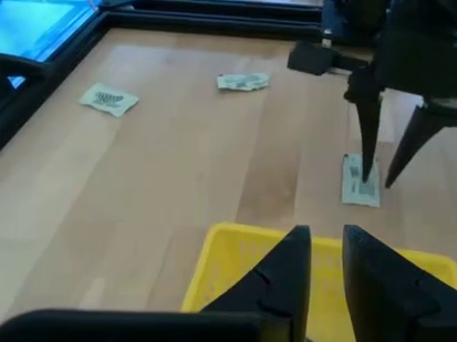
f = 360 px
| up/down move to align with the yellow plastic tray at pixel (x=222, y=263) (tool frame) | down 7.6 centimeters |
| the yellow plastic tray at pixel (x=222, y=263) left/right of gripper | left |
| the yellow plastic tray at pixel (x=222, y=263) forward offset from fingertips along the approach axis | 10.5 centimeters |
